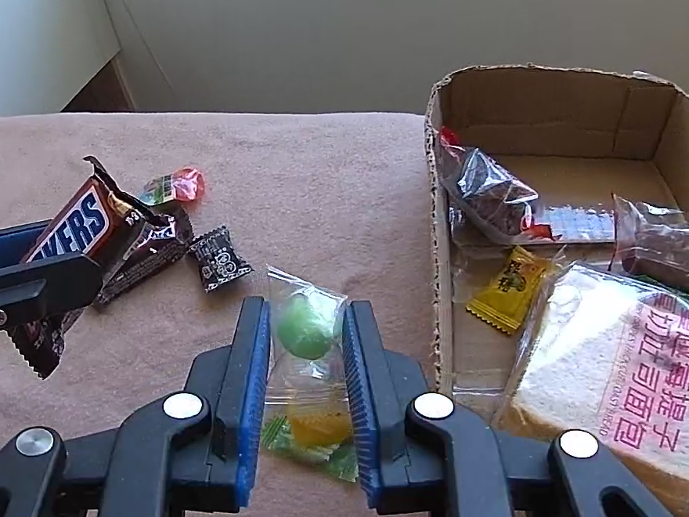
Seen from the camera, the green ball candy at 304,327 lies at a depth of 11.1 cm.
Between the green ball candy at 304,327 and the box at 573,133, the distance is 25.0 cm.
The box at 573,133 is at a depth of 27.6 cm.
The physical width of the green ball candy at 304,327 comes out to 1.5 cm.
